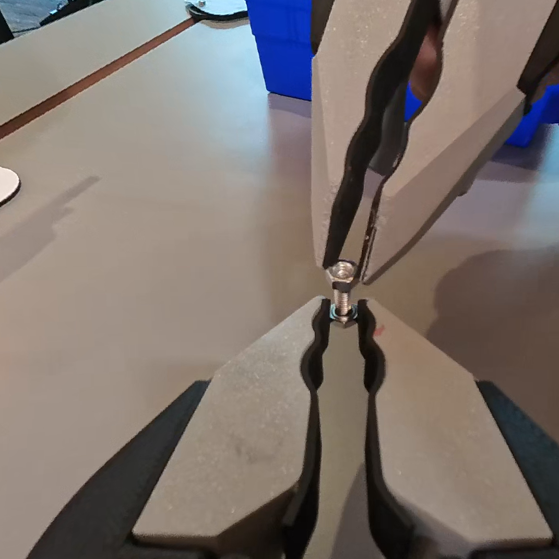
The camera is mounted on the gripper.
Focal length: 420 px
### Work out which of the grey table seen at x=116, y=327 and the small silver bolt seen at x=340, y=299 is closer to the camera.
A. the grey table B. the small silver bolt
B. the small silver bolt

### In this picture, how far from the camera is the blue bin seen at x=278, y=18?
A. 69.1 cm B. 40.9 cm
B. 40.9 cm

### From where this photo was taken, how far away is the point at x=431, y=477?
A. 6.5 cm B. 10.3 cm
A. 6.5 cm

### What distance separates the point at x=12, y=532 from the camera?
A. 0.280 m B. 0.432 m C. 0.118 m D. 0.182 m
D. 0.182 m

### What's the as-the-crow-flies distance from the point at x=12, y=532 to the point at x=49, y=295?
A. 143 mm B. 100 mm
A. 143 mm

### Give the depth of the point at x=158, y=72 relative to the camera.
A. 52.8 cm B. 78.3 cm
A. 52.8 cm

